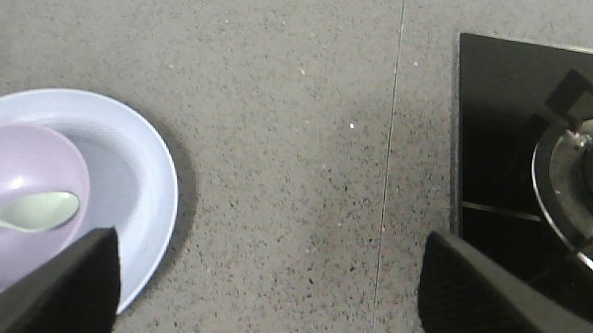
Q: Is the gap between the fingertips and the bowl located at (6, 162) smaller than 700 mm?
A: Yep
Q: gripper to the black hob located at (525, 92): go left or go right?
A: Relative to the gripper, the black hob located at (525, 92) is on the right.
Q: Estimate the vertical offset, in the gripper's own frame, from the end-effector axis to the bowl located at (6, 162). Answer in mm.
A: In the tool frame, the vertical correction needed to align with the bowl located at (6, 162) is 88 mm down.
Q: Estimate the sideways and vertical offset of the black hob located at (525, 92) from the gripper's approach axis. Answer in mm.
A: Aligning the claw with the black hob located at (525, 92) in the end effector's frame takes 245 mm right and 57 mm down.
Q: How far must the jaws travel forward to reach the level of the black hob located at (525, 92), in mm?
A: The approach depth from the fingertips to the black hob located at (525, 92) is about 359 mm.
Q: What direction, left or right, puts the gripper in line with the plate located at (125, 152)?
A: Relative to the end effector, the plate located at (125, 152) falls on the left.
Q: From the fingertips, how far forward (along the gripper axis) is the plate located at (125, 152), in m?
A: Moving straight along its axis, the tool tip reaches the level of the plate located at (125, 152) after 0.288 m.
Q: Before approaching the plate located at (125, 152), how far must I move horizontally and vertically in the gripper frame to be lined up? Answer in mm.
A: In the gripper's own frame, pointing the fingers straight at the plate located at (125, 152) calls for a shift of 124 mm left and 88 mm down.
